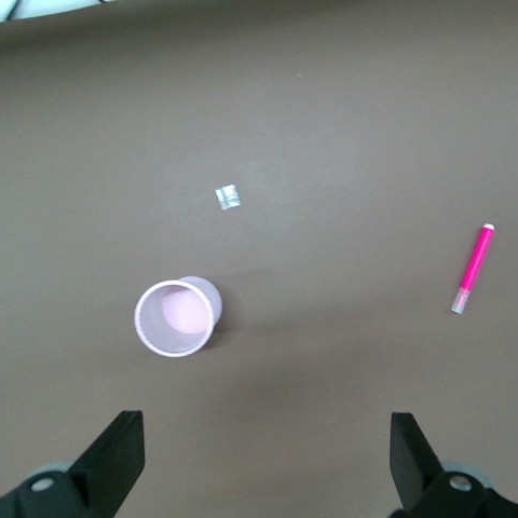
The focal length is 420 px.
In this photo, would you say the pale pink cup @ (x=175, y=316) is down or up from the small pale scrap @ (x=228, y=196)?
down
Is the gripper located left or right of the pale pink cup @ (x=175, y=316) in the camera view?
right
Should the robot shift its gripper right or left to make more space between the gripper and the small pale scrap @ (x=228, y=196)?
right
